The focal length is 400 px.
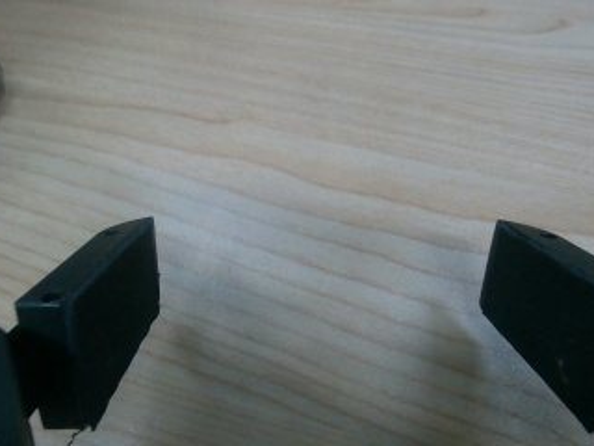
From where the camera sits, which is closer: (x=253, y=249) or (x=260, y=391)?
(x=260, y=391)

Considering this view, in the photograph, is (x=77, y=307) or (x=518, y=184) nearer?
(x=77, y=307)

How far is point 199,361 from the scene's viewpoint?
0.103 meters

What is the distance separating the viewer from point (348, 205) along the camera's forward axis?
0.421 feet

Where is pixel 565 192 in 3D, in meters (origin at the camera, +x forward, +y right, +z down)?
(0.132, 0.085, -0.010)

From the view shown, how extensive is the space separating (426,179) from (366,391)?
7.0 cm

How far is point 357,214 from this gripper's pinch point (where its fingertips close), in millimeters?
22

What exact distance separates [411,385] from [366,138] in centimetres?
8.2

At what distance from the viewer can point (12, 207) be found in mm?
127

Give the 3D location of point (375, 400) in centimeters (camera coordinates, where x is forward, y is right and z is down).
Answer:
(9.9, 1.9, 4.3)

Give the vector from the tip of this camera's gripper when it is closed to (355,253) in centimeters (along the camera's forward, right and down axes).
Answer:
(0.7, 1.3, 0.3)

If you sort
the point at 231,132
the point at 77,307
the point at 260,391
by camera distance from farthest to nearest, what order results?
the point at 231,132, the point at 260,391, the point at 77,307

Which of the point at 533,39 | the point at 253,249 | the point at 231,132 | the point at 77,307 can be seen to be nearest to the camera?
the point at 77,307

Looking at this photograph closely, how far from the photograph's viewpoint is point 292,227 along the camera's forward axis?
0.124 metres

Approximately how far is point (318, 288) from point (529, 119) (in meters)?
0.102

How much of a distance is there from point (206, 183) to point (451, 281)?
8.1cm

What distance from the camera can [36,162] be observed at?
0.137 metres

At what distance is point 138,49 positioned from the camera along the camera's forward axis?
16.9 centimetres

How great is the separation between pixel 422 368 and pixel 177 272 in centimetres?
7.1

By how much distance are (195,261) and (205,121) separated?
2.23 inches

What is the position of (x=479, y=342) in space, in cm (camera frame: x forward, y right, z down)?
(10.7, 4.7, 3.1)

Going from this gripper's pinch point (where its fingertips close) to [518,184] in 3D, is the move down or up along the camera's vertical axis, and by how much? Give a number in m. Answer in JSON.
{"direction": "up", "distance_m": 0.019}

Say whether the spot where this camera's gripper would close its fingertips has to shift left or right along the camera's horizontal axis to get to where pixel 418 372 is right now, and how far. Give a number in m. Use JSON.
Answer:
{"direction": "right", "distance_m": 0.027}

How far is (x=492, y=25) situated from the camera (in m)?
0.177

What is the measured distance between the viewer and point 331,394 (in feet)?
0.326

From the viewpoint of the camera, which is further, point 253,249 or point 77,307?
point 253,249

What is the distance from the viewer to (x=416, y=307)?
0.111 m
